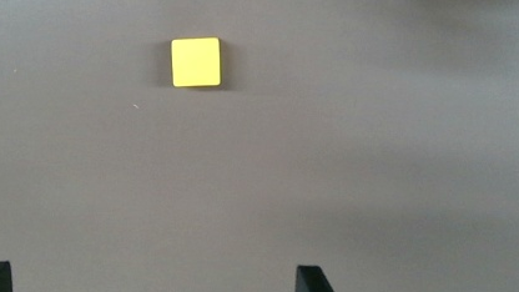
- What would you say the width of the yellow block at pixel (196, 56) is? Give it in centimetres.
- 5.0 cm
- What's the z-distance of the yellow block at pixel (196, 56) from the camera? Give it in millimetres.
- 506 mm
